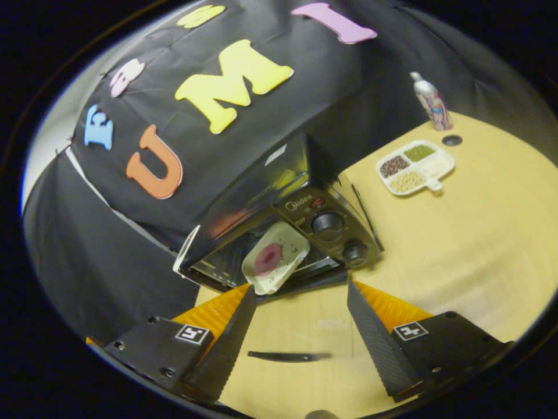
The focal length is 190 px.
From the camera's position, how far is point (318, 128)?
508 mm

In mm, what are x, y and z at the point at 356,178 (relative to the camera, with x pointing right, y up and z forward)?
(201, 94, 455)

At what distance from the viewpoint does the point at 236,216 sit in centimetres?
25.3

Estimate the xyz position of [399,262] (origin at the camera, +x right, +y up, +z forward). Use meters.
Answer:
(0.179, -0.091, 0.226)

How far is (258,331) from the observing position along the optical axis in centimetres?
31.7

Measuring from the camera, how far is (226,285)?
0.34 m

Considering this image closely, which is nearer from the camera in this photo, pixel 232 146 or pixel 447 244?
pixel 447 244

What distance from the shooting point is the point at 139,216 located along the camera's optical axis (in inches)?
31.69

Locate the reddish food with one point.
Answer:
(268,258)

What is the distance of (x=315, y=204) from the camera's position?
0.610ft

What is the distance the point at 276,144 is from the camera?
56.0 cm

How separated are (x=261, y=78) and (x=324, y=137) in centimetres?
30.1

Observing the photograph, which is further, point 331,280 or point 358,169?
point 358,169

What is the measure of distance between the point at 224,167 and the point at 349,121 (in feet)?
1.47

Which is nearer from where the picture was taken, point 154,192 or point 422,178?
point 422,178

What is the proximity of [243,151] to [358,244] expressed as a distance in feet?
1.65

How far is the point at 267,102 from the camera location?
0.48 m

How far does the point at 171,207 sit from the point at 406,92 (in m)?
1.04
